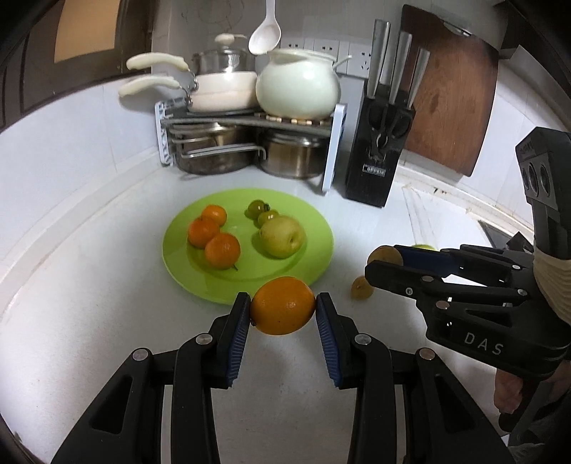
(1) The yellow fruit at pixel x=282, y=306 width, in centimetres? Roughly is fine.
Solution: 4 cm.
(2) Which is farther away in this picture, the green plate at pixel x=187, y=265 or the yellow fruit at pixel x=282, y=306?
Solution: The green plate.
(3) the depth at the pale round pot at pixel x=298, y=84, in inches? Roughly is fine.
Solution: 11 in.
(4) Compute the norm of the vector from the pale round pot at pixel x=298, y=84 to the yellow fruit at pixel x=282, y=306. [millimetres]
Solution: 332 mm.
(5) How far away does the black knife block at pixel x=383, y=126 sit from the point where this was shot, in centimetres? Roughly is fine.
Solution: 29 cm.
